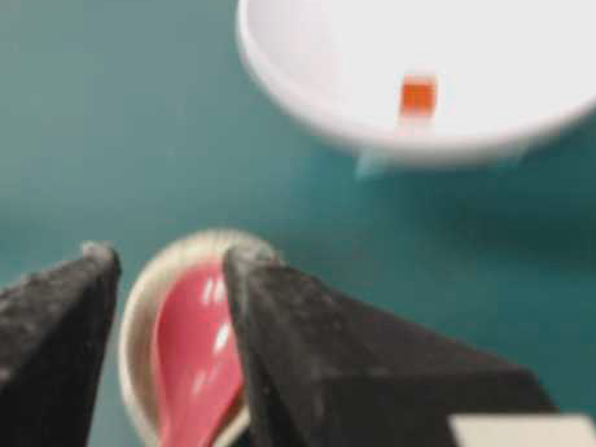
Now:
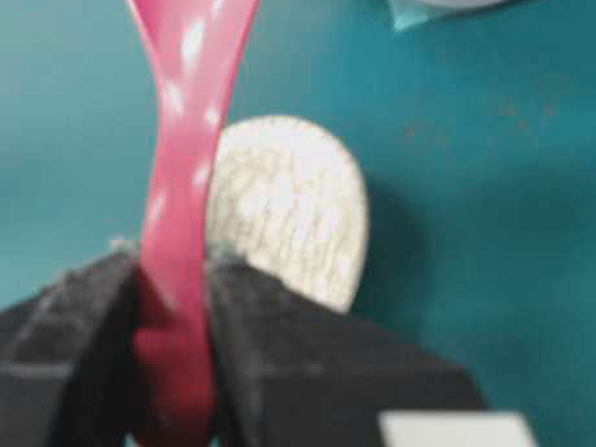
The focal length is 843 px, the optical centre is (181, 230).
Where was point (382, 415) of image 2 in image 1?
on the gripper
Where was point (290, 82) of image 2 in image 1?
[262, 202]
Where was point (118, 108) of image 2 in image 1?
[113, 194]
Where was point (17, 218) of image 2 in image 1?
[9, 278]
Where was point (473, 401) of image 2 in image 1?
on the gripper
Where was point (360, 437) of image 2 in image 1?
on the gripper
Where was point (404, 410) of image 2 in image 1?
on the gripper
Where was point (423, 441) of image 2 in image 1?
on the gripper
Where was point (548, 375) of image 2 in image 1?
out of view
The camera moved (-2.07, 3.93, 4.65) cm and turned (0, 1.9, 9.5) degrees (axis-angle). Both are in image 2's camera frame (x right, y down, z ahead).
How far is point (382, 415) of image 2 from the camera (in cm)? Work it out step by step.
Match in image 1: it moves with the camera, so can't triangulate
Depth by eye ≈ 7.8 cm
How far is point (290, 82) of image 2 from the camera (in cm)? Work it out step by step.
Match in image 1: (262, 202)
Lens distortion: small
With the camera's turn undone = (262, 202) rotated by (0, -1.9, -9.5) degrees = (228, 191)
Disparity in y = 191 − 82 = 109 px
Pixels from centre = 191 − 230 = -39 px
Depth = (focal length × move down − pixels from centre × move ahead) ÷ disparity = (843 × 3.93 − (-39) × 4.65) ÷ 109 = (3312.99 − (-181.35)) ÷ 109 = 3494.34 ÷ 109 = 32.1 cm
